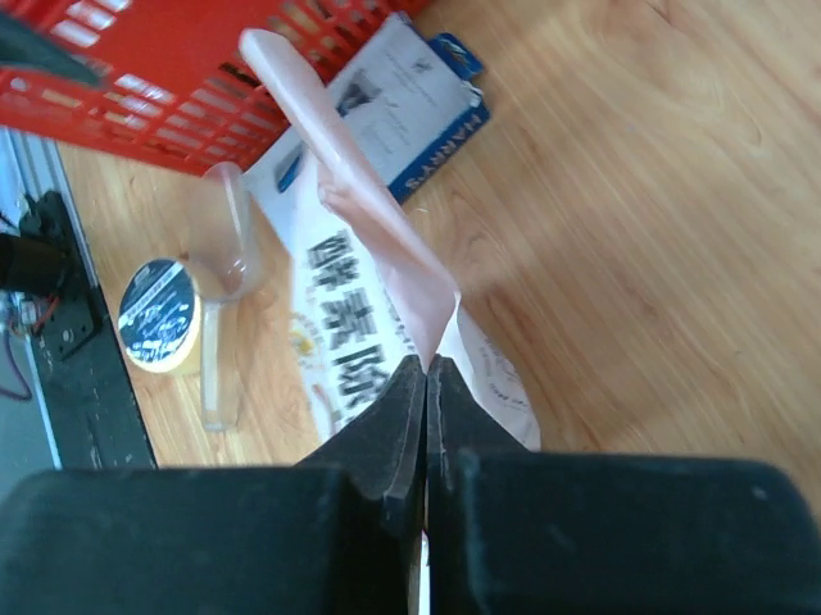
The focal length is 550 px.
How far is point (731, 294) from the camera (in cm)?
33.9
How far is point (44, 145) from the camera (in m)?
0.669
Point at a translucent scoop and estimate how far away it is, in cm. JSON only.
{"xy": [225, 256], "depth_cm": 51.7}
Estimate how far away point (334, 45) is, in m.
0.441
